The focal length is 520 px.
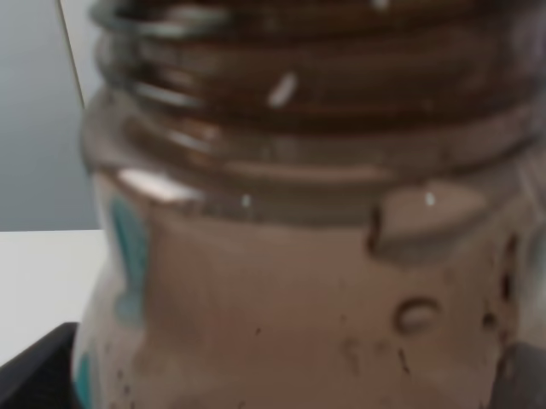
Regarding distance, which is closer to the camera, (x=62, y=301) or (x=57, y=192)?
(x=62, y=301)

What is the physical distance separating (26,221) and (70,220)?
43mm

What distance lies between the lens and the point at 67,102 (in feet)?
1.477

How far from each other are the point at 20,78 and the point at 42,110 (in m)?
0.031

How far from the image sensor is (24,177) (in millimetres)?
490

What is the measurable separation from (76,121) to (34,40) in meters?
0.073

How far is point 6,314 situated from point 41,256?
48 millimetres

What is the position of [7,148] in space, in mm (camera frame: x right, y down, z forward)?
(-240, -51, 471)

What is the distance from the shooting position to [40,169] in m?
0.486

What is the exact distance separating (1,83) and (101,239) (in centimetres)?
19.4

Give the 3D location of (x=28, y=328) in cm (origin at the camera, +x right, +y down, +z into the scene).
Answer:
(-13.2, 6.6, 28.2)

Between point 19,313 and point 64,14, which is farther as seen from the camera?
point 64,14

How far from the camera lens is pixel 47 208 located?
0.511 metres

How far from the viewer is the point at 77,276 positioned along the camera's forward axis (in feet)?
1.032

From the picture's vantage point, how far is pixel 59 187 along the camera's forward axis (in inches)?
19.62

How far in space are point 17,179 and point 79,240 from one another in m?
0.192

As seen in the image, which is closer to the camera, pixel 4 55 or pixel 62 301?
pixel 62 301

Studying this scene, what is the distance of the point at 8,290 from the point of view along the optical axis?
30.6 cm

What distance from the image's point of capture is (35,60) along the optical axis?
429 millimetres

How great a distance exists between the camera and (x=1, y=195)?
1.636 feet

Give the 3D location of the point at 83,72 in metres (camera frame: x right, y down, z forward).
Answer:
(-0.159, -0.111, 0.436)
